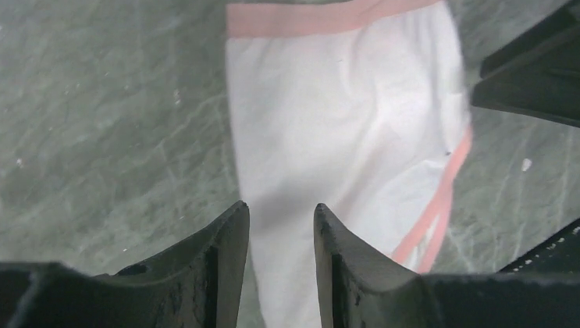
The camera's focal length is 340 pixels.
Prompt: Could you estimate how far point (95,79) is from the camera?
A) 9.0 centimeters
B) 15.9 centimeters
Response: B)

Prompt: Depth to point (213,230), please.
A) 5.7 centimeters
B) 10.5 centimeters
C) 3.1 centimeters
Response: B)

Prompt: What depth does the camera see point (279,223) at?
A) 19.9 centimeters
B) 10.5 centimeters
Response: A)

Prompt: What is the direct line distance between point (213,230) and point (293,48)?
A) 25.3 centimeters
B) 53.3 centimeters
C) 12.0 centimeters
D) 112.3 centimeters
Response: C)

